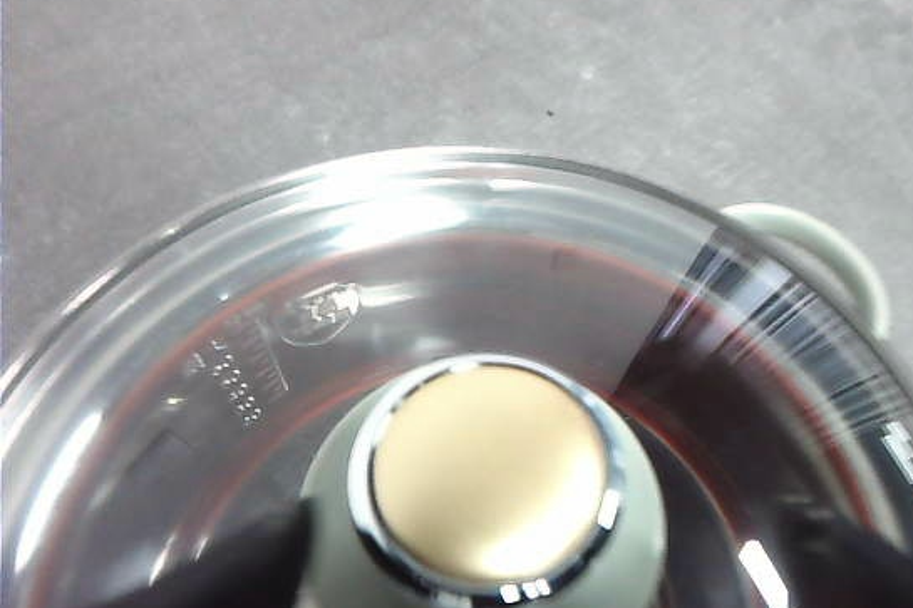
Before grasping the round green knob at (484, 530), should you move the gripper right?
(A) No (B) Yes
A
